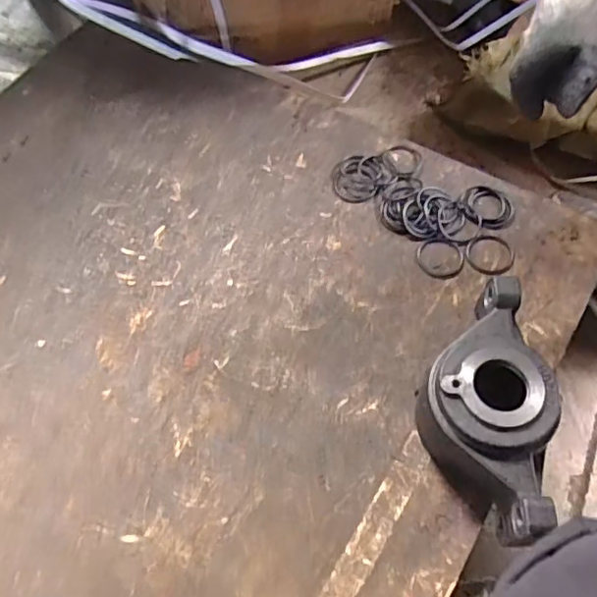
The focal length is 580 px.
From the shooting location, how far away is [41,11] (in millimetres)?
1146

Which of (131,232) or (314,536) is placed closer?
(314,536)

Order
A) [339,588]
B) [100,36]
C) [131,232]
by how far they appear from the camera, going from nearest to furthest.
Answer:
1. [339,588]
2. [131,232]
3. [100,36]

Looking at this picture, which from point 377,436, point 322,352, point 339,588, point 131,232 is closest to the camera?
point 339,588

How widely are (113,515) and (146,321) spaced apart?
0.21 meters

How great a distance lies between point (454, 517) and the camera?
1.745 feet

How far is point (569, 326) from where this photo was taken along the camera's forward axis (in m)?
0.63

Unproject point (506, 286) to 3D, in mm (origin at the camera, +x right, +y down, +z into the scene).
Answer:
(198, -12, 551)

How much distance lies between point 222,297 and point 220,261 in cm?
5.1

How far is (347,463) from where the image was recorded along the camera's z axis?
55.7 centimetres

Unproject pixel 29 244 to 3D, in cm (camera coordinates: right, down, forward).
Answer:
(-32.5, -6.6, 70.1)

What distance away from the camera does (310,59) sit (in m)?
1.03

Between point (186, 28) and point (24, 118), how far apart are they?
285 mm

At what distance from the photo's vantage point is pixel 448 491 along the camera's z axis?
21.39 inches

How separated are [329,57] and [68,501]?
84.3 centimetres

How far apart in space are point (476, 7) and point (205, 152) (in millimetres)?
592

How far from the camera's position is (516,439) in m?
0.47

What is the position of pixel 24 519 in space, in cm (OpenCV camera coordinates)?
(-25.7, 20.8, 54.3)

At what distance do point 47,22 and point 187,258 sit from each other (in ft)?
2.44

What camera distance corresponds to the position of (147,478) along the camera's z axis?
0.56 meters

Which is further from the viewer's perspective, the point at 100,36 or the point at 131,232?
the point at 100,36

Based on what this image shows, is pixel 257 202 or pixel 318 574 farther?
pixel 257 202

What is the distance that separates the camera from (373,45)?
107.4 centimetres
